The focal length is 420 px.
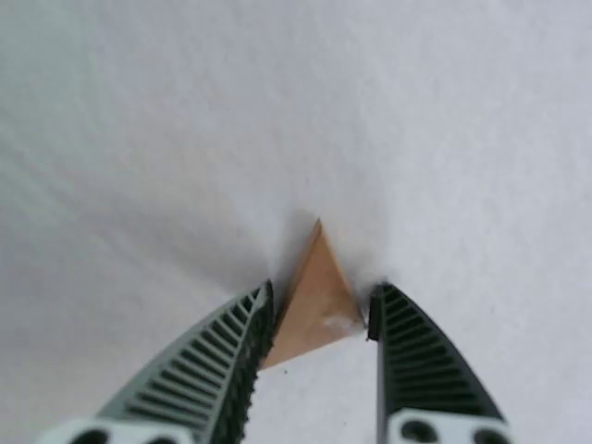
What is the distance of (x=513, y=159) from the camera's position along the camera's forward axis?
0.341ft

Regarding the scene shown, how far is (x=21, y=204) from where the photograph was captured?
10.5 centimetres

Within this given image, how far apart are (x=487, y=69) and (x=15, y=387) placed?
0.508 feet

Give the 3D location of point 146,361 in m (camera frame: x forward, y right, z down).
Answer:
(0.121, -0.043, 0.040)

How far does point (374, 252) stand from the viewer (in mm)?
111

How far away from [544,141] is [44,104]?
11.9cm

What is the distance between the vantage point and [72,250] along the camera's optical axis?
0.360 feet

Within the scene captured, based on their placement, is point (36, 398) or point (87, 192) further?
point (36, 398)

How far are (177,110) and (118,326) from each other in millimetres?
63

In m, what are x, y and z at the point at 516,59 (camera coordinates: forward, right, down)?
(0.096, 0.051, -0.037)

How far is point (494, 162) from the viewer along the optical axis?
0.341ft

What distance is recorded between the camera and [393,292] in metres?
0.110

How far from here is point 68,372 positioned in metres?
0.122

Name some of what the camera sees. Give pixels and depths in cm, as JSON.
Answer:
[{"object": "small tan triangle", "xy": [314, 310], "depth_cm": 11.3}]

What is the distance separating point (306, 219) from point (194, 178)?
3.0 cm

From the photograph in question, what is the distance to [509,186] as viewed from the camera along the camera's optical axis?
0.349 ft

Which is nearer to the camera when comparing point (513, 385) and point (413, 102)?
point (413, 102)

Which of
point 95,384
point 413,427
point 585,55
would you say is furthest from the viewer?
point 95,384
